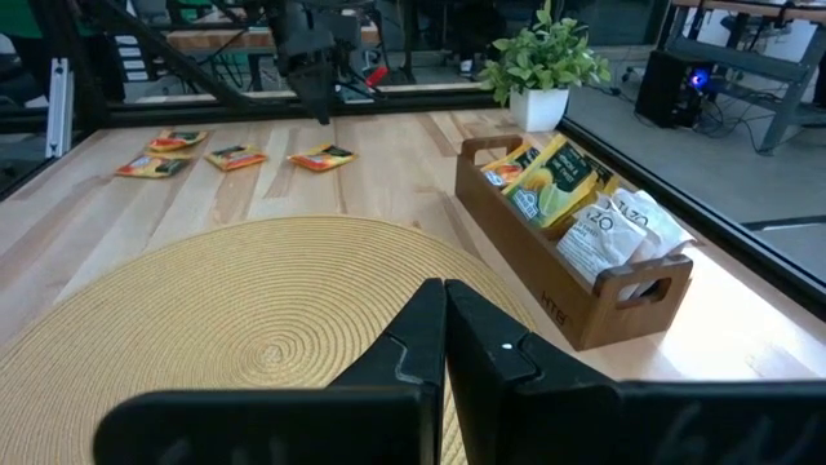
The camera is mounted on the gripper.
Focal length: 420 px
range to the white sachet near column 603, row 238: 28.8 cm
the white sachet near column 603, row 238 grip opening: 4.3 cm
